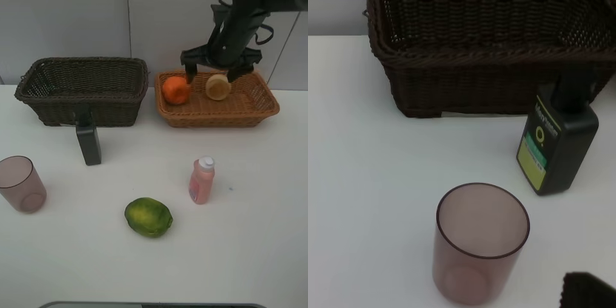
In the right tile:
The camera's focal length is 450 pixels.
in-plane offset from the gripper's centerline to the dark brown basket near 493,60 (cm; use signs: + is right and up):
9.2, 0.9
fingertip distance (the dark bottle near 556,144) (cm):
31.9
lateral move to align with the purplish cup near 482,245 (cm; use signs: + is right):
7.0
